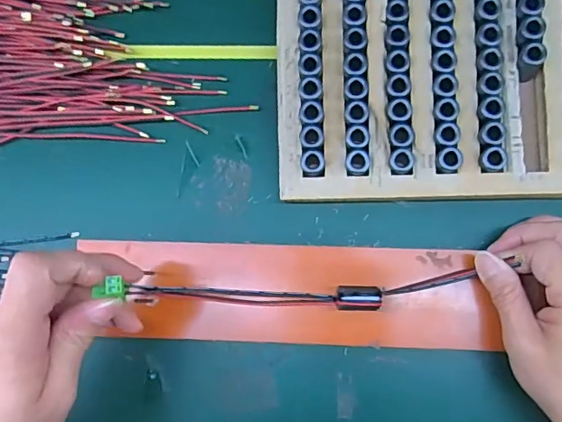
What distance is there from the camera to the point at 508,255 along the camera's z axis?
0.33 meters

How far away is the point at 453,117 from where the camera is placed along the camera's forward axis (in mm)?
351

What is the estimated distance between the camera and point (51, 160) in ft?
1.34

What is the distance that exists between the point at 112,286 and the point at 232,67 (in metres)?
0.20

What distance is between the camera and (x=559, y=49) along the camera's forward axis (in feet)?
1.16

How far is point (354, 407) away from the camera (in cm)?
35.9

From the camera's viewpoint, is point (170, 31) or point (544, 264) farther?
point (170, 31)

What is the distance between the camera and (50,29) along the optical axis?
16.31 inches

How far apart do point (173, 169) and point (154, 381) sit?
6.41 inches

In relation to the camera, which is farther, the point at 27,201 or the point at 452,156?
the point at 27,201

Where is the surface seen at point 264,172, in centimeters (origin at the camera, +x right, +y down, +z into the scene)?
(-1.2, -2.8, 39.5)

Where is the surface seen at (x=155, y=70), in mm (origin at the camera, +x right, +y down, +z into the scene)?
(-95, -106, 410)

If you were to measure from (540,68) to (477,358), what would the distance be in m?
0.21

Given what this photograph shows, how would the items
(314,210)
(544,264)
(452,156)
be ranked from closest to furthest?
1. (544,264)
2. (452,156)
3. (314,210)

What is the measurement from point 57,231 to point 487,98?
33.2 cm

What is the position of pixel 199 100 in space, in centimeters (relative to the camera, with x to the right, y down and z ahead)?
(-6.2, -8.3, 40.6)

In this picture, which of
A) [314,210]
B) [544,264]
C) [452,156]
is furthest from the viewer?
[314,210]

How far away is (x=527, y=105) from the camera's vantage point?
374 millimetres

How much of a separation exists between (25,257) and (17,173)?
180mm

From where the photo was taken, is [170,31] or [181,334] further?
[170,31]

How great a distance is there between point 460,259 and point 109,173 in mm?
272

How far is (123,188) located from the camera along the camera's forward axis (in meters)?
0.40

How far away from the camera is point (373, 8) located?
1.228ft
